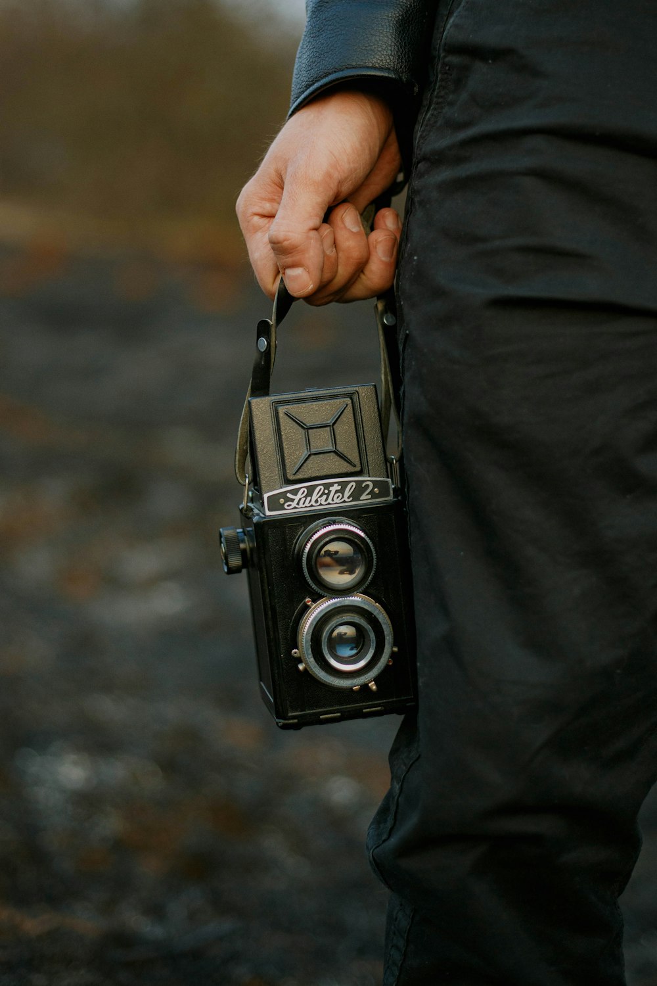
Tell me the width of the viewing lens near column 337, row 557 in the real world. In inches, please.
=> 1.7
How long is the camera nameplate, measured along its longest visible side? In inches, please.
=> 2.7
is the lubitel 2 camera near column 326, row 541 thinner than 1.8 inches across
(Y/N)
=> N
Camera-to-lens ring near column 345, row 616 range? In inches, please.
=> 30.1
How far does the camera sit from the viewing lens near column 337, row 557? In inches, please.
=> 30.2
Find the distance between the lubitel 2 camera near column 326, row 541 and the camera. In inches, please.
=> 30.0
